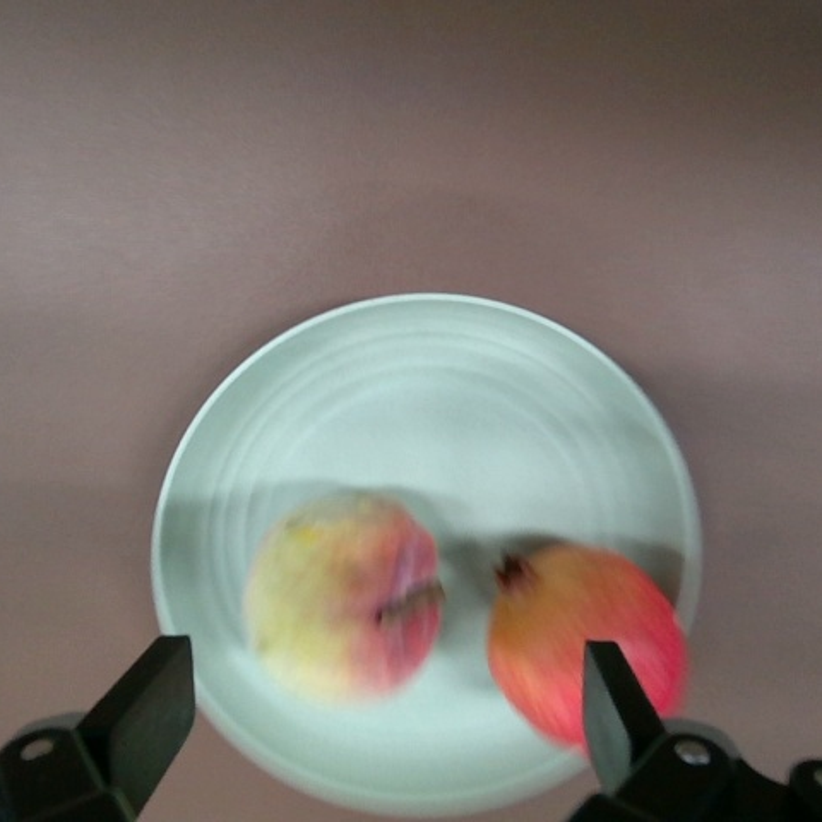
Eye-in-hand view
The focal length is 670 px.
<question>does the gripper need to shift left to line up with the plate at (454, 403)
Answer yes or no.</question>
<answer>no</answer>
<question>Check whether the red fruit at (567, 595) sits less than 160 mm away from the jaw tips. Answer yes or no.</question>
<answer>yes</answer>
<question>Is the peach at (343, 589) within 15 mm of the gripper's line of approach? Answer yes or no.</question>
<answer>no</answer>
<question>How much distance separates the camera from the plate?</question>
<answer>291 mm</answer>
<question>How far is the peach at (343, 589) in front of your fingers, counting only the direction they point?</question>
<answer>97 mm</answer>
